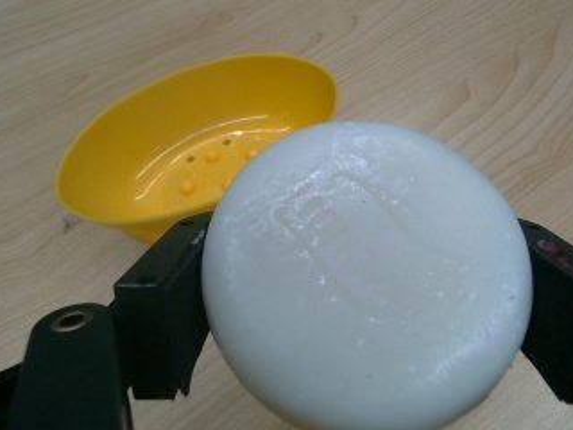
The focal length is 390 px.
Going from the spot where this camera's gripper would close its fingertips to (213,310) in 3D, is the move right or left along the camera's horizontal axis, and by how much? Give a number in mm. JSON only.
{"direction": "left", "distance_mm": 31}

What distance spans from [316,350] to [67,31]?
0.322 m

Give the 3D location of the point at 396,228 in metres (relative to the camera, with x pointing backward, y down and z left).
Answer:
(-0.071, 0.003, -0.021)

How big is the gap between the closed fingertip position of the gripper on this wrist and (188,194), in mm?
107

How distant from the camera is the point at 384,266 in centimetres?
6.9

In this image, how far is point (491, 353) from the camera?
6.3cm

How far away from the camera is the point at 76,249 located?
0.686 ft

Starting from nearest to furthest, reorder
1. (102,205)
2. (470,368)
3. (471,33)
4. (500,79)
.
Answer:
(470,368)
(102,205)
(500,79)
(471,33)

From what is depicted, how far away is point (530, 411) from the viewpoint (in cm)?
16.0

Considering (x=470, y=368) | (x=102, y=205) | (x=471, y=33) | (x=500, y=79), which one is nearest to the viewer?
(x=470, y=368)

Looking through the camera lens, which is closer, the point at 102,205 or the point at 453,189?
the point at 453,189

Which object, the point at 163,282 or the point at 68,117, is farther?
the point at 68,117

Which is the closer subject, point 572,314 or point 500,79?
point 572,314

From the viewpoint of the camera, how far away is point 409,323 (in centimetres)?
6.5

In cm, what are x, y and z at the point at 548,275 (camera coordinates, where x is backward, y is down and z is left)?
(-7.0, 1.1, -5.0)

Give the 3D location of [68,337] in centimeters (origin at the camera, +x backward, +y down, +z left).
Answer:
(-6.3, 1.9, 3.4)

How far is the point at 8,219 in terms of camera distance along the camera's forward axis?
220 mm

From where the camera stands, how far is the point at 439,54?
0.265 m

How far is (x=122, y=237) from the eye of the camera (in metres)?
0.211

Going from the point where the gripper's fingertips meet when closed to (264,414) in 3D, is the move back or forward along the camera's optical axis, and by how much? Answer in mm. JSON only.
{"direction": "forward", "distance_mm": 55}

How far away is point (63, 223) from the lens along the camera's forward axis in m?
0.217

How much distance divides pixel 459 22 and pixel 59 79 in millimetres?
285

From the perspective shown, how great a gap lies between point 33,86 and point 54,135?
4.9cm

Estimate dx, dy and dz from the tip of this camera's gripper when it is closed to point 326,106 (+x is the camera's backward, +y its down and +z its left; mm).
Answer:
(-69, -58, -1)

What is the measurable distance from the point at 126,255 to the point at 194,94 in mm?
89
